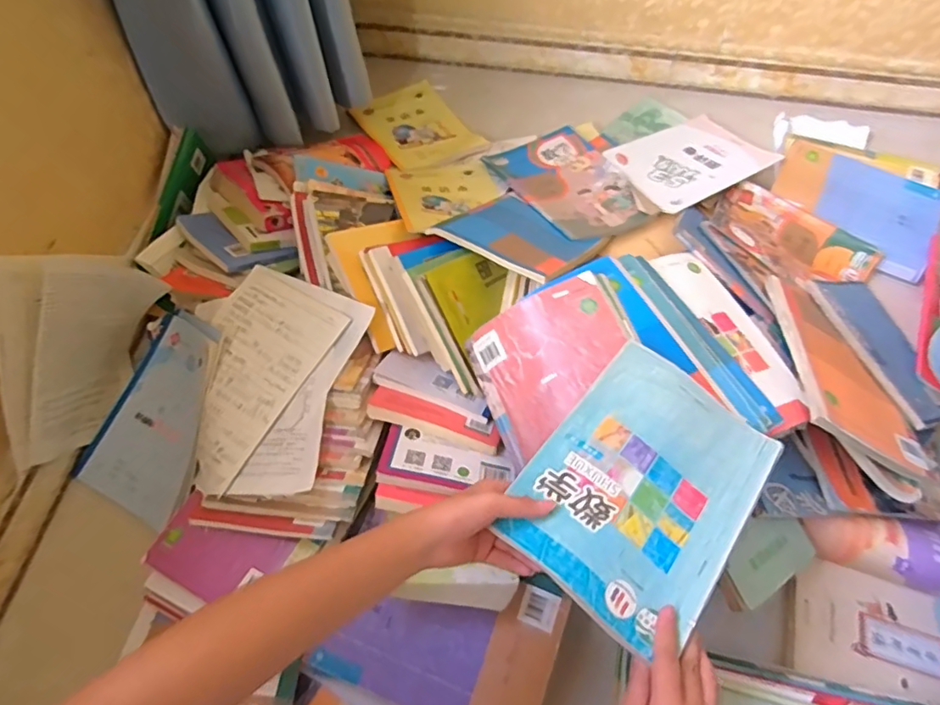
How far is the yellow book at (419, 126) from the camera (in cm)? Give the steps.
Edge pixels: (350, 111), (488, 145)
Physical size ≈ 26.6 cm
Size in the image = √((488 - 350)² + (145 - 111)²) = 142 px
Focal length ≈ 550 px
Depth = focal length × physical size / size in the image = 550 × 26.6 / 142 = 103.0 cm
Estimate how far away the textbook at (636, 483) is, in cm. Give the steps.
Edge pixels: (717, 401), (572, 598)
Physical size ≈ 22.3 cm
Size in the image = √((717 - 572)² + (598 - 401)²) = 245 px
Depth = focal length × physical size / size in the image = 550 × 22.3 / 245 = 50.1 cm
